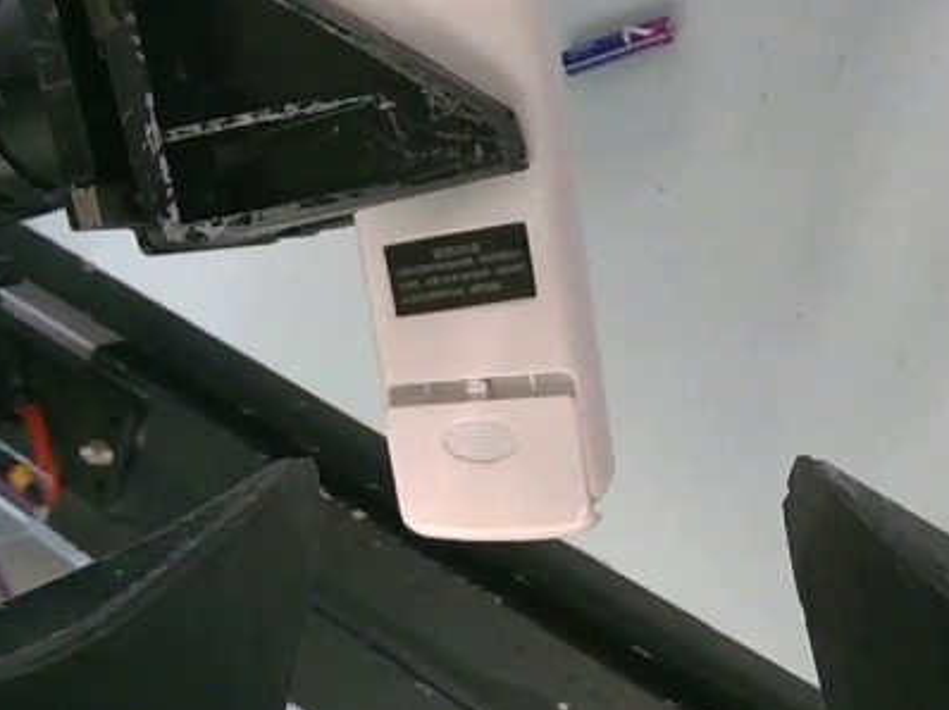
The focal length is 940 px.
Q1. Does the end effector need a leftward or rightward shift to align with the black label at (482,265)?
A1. left

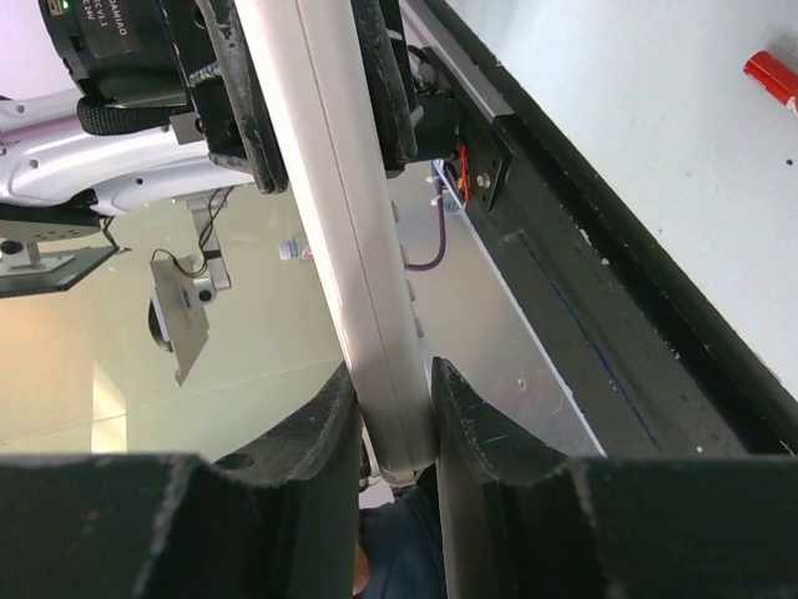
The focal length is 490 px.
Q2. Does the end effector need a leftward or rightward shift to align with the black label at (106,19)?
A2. left

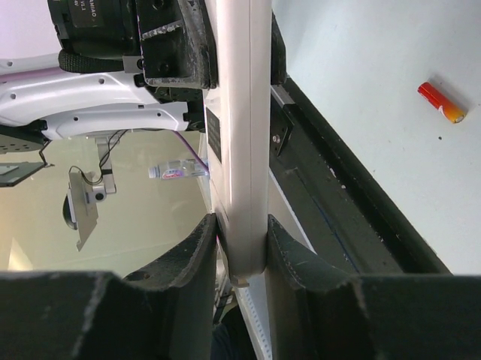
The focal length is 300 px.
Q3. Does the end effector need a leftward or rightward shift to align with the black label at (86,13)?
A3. left

